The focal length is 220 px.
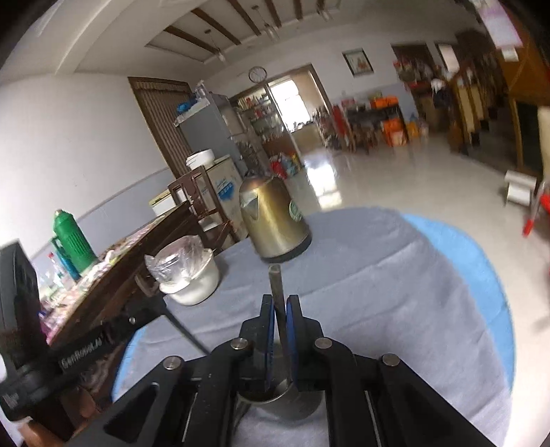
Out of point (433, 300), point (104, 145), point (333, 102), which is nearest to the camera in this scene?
point (433, 300)

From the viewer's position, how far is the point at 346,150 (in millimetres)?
4160

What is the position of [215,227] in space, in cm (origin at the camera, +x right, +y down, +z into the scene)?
(-45.0, 2.3, 162.5)

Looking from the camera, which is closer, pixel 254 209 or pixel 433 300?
pixel 433 300

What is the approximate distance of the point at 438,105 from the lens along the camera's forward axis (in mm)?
1863

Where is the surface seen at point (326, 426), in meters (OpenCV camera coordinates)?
(0.062, 0.240, 0.172)

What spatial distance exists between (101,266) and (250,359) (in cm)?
82.7

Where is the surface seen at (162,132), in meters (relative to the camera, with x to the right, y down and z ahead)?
(-1.426, -1.185, 2.361)

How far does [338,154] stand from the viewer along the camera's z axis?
4106 millimetres

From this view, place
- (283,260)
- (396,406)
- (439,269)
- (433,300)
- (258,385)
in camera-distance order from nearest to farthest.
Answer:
(396,406) < (258,385) < (433,300) < (439,269) < (283,260)

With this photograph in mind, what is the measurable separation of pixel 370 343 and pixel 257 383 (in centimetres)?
26.6

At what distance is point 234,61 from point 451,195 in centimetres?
428.8

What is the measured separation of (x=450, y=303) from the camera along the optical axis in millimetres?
228

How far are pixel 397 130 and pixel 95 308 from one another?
425.4cm

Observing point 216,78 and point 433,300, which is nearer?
point 433,300

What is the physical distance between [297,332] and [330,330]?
0.27m

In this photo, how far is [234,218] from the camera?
2.17 metres

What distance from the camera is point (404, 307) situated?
277 mm

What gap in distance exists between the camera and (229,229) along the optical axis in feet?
5.29

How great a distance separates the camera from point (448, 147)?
2311mm

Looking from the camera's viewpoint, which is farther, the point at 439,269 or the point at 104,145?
the point at 104,145

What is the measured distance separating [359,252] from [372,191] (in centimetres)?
187.5

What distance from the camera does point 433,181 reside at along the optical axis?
5.703ft
